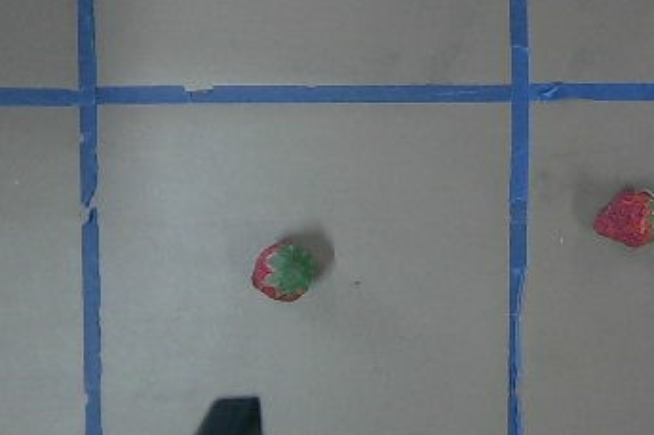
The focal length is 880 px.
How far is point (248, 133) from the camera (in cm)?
49.9
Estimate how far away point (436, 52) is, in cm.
49.9
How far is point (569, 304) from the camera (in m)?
0.507
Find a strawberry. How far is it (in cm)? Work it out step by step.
Pixel: (632, 221)
Edges: (612, 199), (649, 240)
Size in the image = sqrt((649 - 612)^2 + (240 - 199)^2) = 55 px
Physical size: about 3.0 cm
Distance from the camera = focal length * physical size / size in the image = 880 * 3.0 / 55 = 48.0 cm
